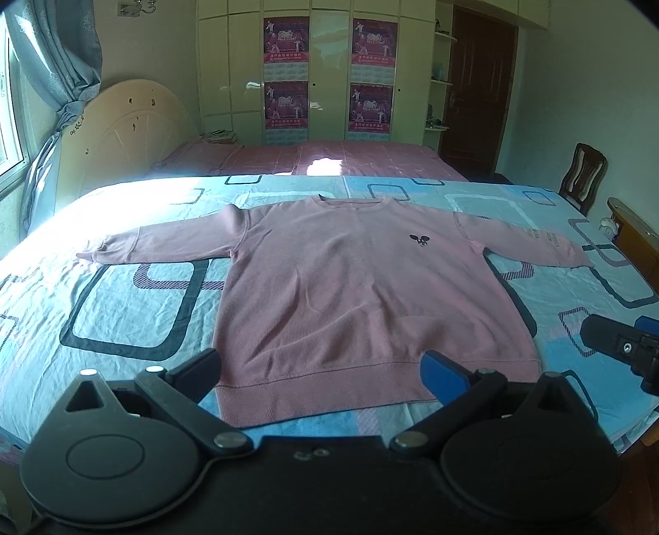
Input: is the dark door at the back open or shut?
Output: looks shut
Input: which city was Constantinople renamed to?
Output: Istanbul
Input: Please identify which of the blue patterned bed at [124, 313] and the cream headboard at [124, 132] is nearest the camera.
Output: blue patterned bed
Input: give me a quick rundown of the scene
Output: It's a bedroom with a sweatshirt laid out on a light blue patterned bedspread, and black gripper parts in the foreground. Behind it are a rounded headboard, pale yellow-green cabinets with posters on them, and a dark door. A blue curtain hangs by the window on the left, and there's a chair near the right wall.
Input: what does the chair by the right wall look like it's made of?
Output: It looks like dark, polished wood.
